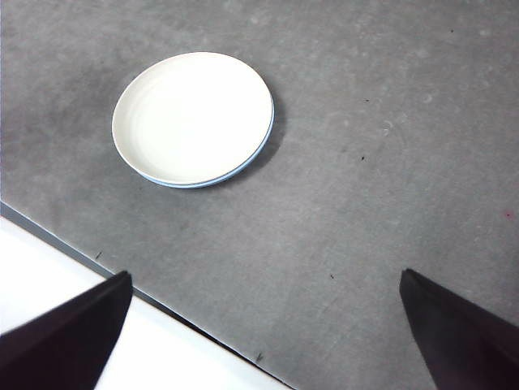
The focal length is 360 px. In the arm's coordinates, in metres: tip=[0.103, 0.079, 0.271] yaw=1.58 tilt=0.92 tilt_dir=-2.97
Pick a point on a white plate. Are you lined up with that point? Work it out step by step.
White plate: at (192, 119)
Spot straight below the gripper: (321, 364)
Gap right in the picture ~ -0.146 m
Gap up in the picture ~ 0.296 m
Picture right, in the arm's axes = (cos(yaw), sin(yaw)) = (cos(1.58), sin(1.58)) = (-0.009, 1.000)
Picture up, in the arm's axes = (-sin(yaw), cos(yaw)) = (-1.000, -0.009)
Move = gap right * picture right + gap up * picture up = -0.146 * (-0.009, 1.000) + 0.296 * (-1.000, -0.009) = (-0.295, -0.149) m
New position = tip + move = (0.103, 0.079) + (-0.295, -0.149) = (-0.192, -0.070) m
Length of the move = sqrt((-0.295)**2 + (-0.149)**2) = 0.330 m
Lined up (within 0.02 m)? 0.330 >= 0.02, so no
